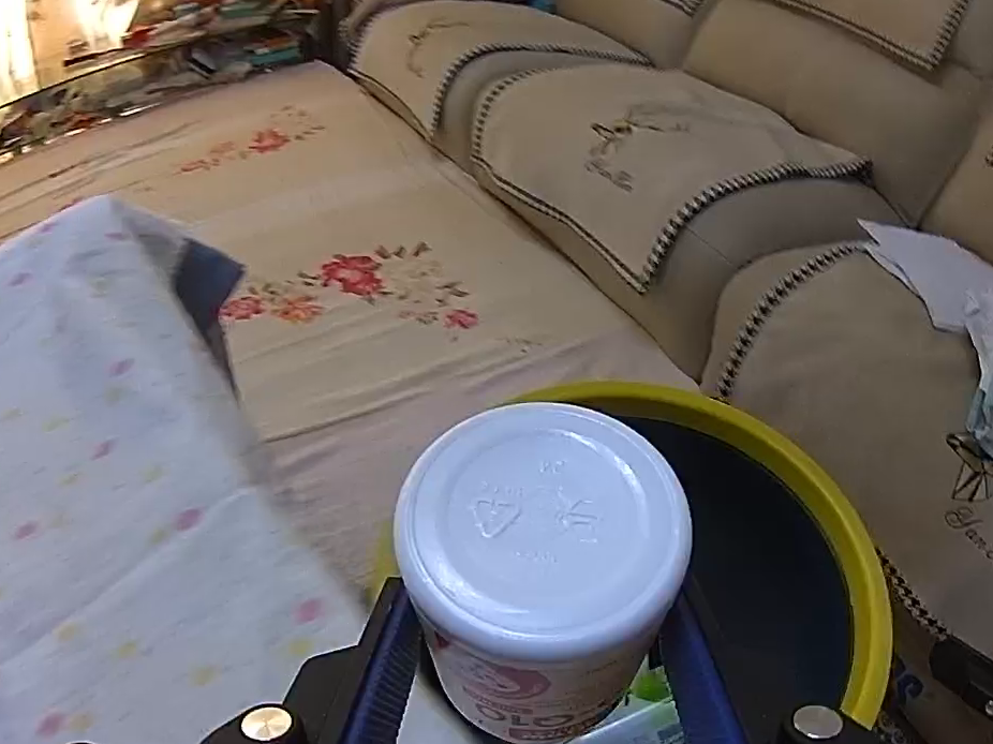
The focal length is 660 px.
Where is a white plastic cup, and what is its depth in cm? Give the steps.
Pixel: (543, 558)
Opposite edges: (419, 615), (691, 516)
Size in pixels = sqrt((691 - 419)^2 + (615 - 516)^2) = 289 px
True size ≈ 4.3 cm
Depth = focal length * true size / size in pixels = 660 * 4.3 / 289 = 9.8 cm
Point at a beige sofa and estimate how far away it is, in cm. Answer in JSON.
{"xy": [806, 160], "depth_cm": 99.8}
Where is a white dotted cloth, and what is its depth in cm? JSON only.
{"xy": [107, 482], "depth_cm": 21.7}
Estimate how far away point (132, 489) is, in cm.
21.7
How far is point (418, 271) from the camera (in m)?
1.16
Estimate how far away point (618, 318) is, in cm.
110.3
